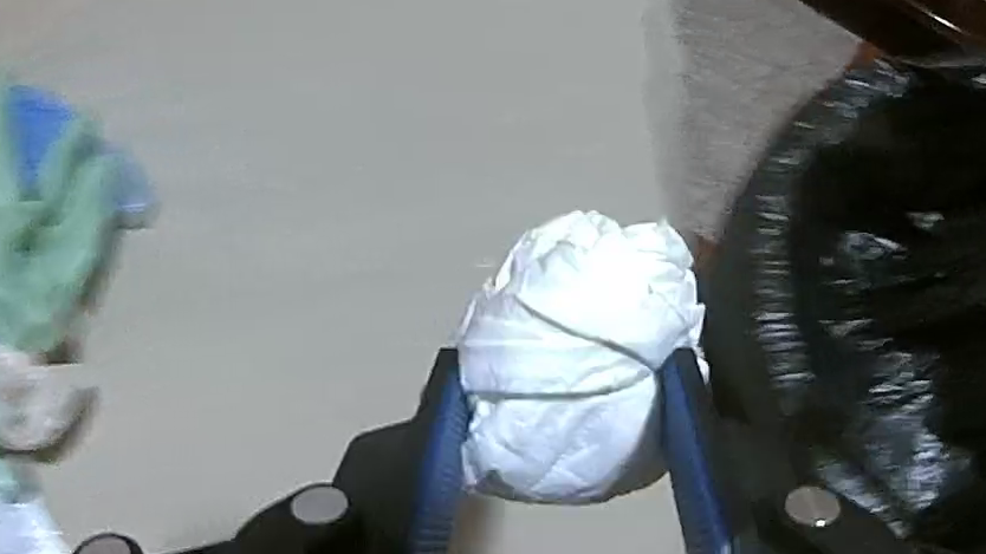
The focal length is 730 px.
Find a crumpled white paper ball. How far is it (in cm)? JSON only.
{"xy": [581, 356], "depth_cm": 11.1}
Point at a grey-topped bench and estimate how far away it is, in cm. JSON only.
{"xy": [277, 37], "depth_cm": 40.6}
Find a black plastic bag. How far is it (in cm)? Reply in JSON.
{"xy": [929, 273], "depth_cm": 45.3}
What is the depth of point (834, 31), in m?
1.297
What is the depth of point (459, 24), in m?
0.427
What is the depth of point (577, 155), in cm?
37.6
